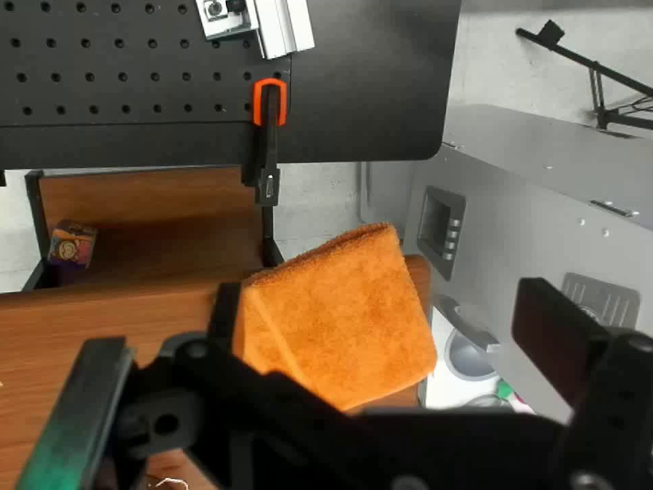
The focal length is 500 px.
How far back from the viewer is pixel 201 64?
406 millimetres

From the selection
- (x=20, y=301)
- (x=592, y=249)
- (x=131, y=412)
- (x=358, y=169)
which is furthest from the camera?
(x=358, y=169)

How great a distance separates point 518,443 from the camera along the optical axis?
90 mm

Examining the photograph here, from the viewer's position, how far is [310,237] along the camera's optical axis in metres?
1.24

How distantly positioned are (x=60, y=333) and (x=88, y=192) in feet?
2.15

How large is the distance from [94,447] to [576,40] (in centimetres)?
144.6

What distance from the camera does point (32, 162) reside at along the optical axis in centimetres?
40.1

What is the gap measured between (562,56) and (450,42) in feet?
3.02

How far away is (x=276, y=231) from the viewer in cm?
121.1

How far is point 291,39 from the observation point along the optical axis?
402mm

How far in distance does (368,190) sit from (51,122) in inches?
32.00

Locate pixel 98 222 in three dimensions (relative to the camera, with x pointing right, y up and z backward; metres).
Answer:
(-0.479, 0.047, -1.022)

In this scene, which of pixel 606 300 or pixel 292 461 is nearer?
pixel 292 461

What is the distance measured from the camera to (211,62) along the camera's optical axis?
40.8cm

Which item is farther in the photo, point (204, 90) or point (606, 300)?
point (606, 300)

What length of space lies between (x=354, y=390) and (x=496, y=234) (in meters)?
0.29

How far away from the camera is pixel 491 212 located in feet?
2.15

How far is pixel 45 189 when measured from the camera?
0.98 m

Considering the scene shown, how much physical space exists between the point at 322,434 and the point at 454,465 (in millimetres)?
22

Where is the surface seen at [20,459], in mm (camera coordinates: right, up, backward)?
(-295, -207, -462)

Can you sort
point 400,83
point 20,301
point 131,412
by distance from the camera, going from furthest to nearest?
point 400,83, point 20,301, point 131,412

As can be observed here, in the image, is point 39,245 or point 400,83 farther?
point 39,245

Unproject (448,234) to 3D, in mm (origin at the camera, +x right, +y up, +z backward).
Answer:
(183, 16, -767)
